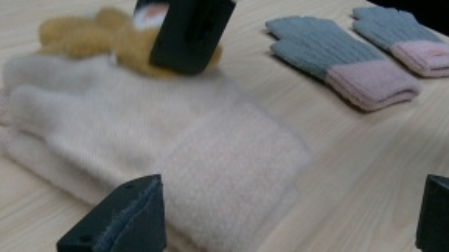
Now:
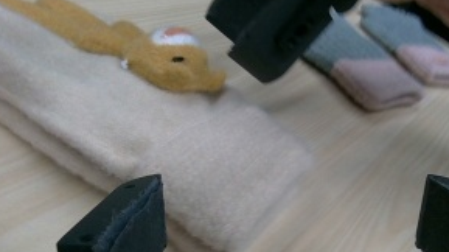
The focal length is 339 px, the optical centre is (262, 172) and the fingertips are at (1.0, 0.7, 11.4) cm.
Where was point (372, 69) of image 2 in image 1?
[365, 70]
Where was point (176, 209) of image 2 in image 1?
[180, 223]
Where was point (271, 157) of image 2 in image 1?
[269, 162]
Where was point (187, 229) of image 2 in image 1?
[192, 240]
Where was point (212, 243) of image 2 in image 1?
out of view
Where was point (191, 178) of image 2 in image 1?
[193, 193]
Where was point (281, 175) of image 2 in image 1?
[280, 179]
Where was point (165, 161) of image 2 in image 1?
[167, 176]
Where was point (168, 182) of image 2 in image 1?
[171, 198]
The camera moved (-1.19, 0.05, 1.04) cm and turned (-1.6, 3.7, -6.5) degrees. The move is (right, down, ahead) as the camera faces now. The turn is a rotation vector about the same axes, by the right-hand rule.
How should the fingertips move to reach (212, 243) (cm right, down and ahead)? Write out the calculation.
Match in image 1: out of view, so can't triangulate
Depth by eye ≈ 13.7 cm
Right of the camera = (x - centre x) * depth / focal length = (212 - 262) * 13.7 / 339 = -2.0 cm
Down from the camera = (y - centre y) * depth / focal length = (243 - 172) * 13.7 / 339 = 2.9 cm
From the fingertips = (right, down, depth) - fingertips = (-2.0, 2.9, 13.7) - (1.0, 0.7, 11.4) = (-3.0, 2.2, 2.3) cm
Would the fingertips close on that exact spot? no
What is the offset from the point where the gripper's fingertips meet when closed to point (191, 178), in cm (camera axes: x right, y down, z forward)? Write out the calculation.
Match in image 1: (193, 193)
Lens distortion: small
With the camera's turn undone = (193, 193) rotated by (1.6, -3.7, 6.5) degrees = (169, 174)
Parallax in x = 169 - 191 = -22 px
Pixels from centre = 169 - 262 = -93 px
Depth = (focal length * move right - pixels from centre * move ahead) / parallax = (339 * (-1.19) - (-93) * 1.04) / (-22) = (-403.41 - (-96.72)) / (-22) = -306.69 / (-22) = 13.9 cm
Right of the camera = (x - centre x) * depth / focal length = (191 - 262) * 13.9 / 339 = -2.9 cm
Down from the camera = (y - centre y) * depth / focal length = (178 - 172) * 13.9 / 339 = 0.2 cm
From the fingertips = (right, down, depth) - fingertips = (-2.9, 0.2, 13.9) - (1.0, 0.7, 11.4) = (-3.9, -0.5, 2.5) cm
Would the fingertips close on that exact spot? no
